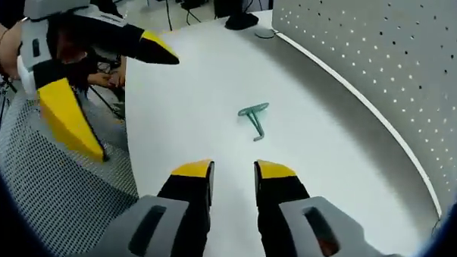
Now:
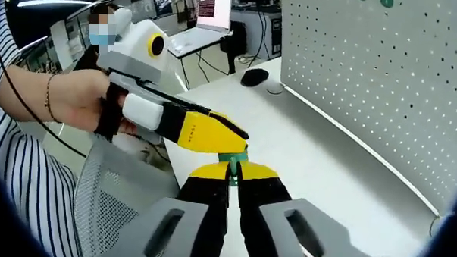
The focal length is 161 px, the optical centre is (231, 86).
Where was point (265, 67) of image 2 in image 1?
[255, 14]
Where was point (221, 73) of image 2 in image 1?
hidden
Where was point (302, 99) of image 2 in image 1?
[297, 46]
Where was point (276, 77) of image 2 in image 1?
[267, 23]
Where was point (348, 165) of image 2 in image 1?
[355, 129]
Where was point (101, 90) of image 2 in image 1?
moved
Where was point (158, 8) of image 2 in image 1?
out of view
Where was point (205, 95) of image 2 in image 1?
[182, 36]
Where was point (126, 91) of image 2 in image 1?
moved
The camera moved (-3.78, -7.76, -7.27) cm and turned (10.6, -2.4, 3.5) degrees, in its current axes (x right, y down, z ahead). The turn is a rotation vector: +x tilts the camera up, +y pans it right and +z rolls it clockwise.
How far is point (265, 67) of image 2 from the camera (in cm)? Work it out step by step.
Same point in image 1: (255, 14)
Lens distortion: too large to triangulate
Depth ≈ 61.8 cm
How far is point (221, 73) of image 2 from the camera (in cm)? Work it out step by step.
Same point in image 1: hidden, so can't triangulate
Depth ≈ 219.1 cm
